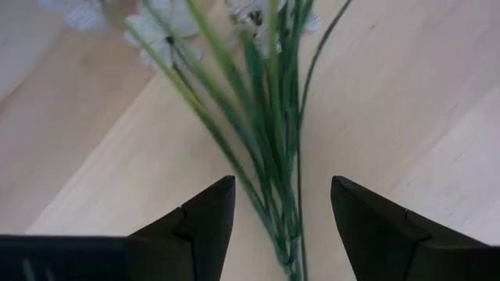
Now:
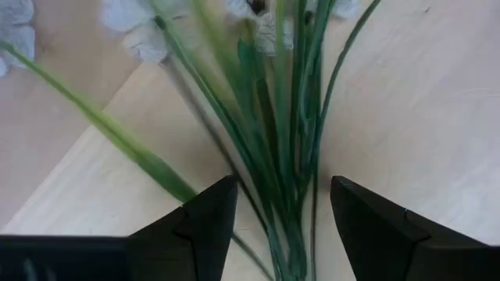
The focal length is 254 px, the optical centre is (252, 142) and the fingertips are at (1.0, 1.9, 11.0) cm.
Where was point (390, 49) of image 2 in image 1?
[349, 54]
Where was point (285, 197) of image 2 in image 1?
[281, 178]
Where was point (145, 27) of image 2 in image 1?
[158, 44]
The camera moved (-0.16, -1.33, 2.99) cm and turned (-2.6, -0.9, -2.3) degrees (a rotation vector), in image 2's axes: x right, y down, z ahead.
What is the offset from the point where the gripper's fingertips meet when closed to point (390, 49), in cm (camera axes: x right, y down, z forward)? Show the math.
Same point in image 1: (349, 54)
Lens distortion: small
Corrected for the turn = (349, 54) rotated by (2.6, 0.9, 2.3) degrees = (359, 44)
Shift in x = 359 - 390 = -31 px
Pixels from centre = 359 - 252 = 107 px
Depth = (focal length * move right - pixels from centre * move ahead) / shift = (254 * (-0.16) - 107 * 2.99) / (-31) = (-40.64 - 319.93) / (-31) = -360.57 / (-31) = 11.6 cm
Right of the camera = (x - centre x) * depth / focal length = (390 - 252) * 11.6 / 254 = 6.3 cm
Down from the camera = (y - centre y) * depth / focal length = (49 - 142) * 11.6 / 254 = -4.2 cm
Offset = (right, down, depth) - fingertips = (6.3, -4.2, 11.6) - (1.0, 1.9, 11.0) = (5.3, -6.1, 0.6) cm
Between the fingers? no
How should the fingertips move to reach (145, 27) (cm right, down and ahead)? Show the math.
Same point in image 1: (158, 44)
Lens distortion: small
Corrected for the turn = (158, 44) rotated by (2.6, 0.9, 2.3) degrees = (165, 27)
Shift in x = 165 - 145 = 20 px
Pixels from centre = 165 - 252 = -87 px
Depth = (focal length * move right - pixels from centre * move ahead) / shift = (254 * (-0.16) - (-87) * 2.99) / 20 = (-40.64 - (-260.13)) / 20 = 219.49 / 20 = 11.0 cm
Right of the camera = (x - centre x) * depth / focal length = (145 - 252) * 11.0 / 254 = -4.6 cm
Down from the camera = (y - centre y) * depth / focal length = (27 - 142) * 11.0 / 254 = -5.0 cm
Offset = (right, down, depth) - fingertips = (-4.6, -5.0, 11.0) - (1.0, 1.9, 11.0) = (-5.6, -6.9, 0.0) cm
Between the fingers? no
